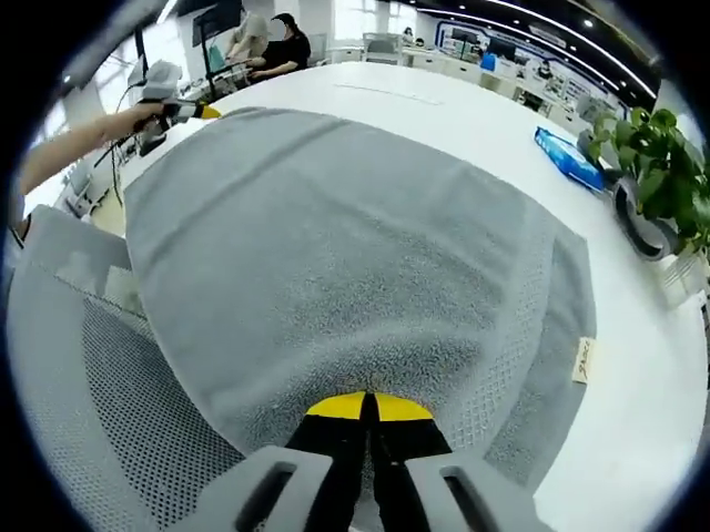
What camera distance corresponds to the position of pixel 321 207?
18.9 centimetres

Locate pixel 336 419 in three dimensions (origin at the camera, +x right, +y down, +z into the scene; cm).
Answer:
(-1.1, 5.3, 7.9)

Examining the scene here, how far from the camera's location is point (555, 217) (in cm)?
19.9

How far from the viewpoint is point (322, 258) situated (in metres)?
0.162

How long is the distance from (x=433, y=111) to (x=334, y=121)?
0.648 ft

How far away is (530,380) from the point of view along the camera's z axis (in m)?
0.115

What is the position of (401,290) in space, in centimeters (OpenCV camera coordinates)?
(2.4, 0.6, 14.9)

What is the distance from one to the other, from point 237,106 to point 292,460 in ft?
2.251

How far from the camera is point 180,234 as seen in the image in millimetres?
179

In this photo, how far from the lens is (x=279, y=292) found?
14.9cm

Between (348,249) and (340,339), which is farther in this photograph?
(348,249)

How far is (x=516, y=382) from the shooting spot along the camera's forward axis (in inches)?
4.51

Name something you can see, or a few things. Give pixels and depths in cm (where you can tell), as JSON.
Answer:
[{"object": "small label", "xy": [582, 360]}, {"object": "grey mesh chair", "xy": [100, 421]}, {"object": "potted plant", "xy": [655, 166]}, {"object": "grey towel", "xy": [333, 245], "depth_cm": 16.8}]

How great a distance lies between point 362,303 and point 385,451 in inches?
3.69

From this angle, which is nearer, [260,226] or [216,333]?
[216,333]

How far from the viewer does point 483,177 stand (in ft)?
0.735

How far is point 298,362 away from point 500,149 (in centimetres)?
38.8

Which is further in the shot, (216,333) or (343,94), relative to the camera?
(343,94)
